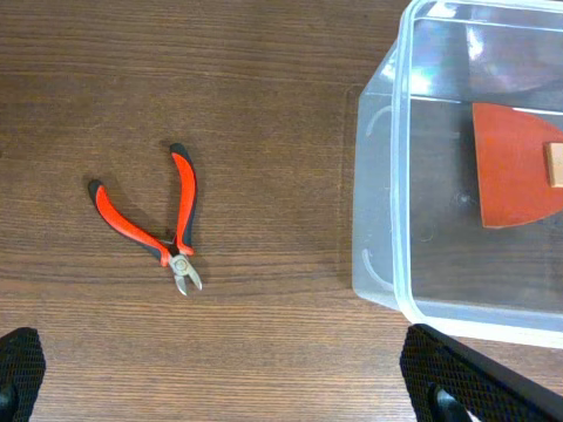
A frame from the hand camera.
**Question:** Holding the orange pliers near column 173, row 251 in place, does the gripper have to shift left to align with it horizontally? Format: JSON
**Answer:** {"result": true}

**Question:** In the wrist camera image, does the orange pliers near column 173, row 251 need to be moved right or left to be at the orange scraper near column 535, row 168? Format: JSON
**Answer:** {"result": "right"}

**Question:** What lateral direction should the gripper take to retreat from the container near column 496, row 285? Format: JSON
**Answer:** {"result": "left"}

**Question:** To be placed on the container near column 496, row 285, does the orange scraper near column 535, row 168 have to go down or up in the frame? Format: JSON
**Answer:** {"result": "down"}

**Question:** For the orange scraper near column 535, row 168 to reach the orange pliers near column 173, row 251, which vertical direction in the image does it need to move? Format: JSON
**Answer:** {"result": "down"}

